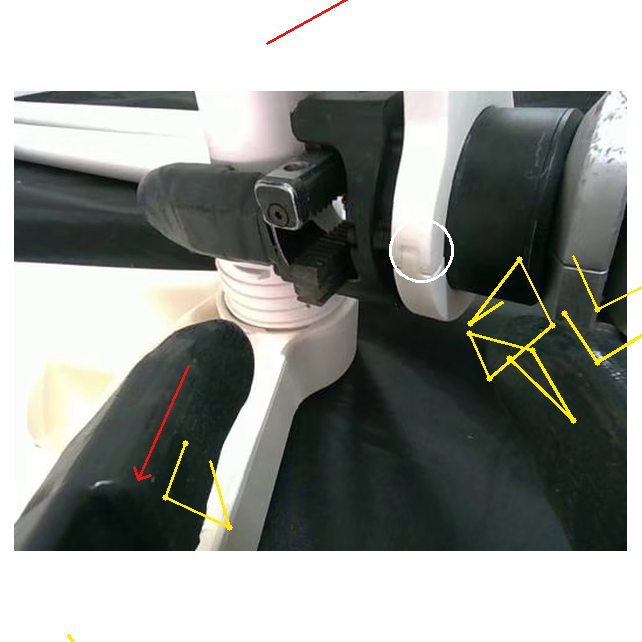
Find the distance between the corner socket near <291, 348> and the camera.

around 0.176 metres

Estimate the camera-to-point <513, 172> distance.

around 0.098 metres

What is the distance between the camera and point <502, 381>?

around 0.090 metres

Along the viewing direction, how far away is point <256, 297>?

around 0.167 metres

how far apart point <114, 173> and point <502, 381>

around 0.320 metres

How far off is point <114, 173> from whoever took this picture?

around 0.330 metres

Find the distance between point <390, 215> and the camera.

around 0.115 metres

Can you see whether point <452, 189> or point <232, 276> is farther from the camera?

point <232, 276>

